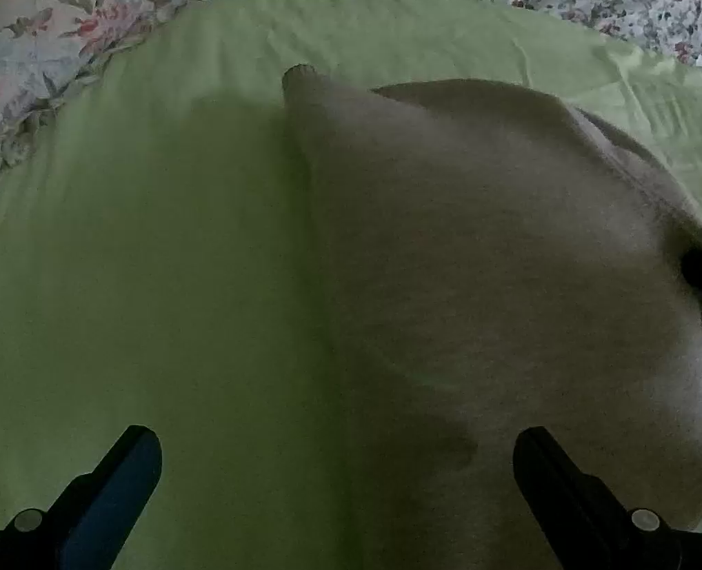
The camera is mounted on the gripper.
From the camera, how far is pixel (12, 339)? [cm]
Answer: 19.4 cm
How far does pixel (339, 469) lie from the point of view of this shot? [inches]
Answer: 6.5 in
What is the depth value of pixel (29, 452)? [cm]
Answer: 15.8 cm
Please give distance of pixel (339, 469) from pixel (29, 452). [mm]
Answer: 160 mm
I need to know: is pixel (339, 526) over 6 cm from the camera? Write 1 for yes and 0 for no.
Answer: 1
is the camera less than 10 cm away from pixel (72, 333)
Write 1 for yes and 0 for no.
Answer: 0
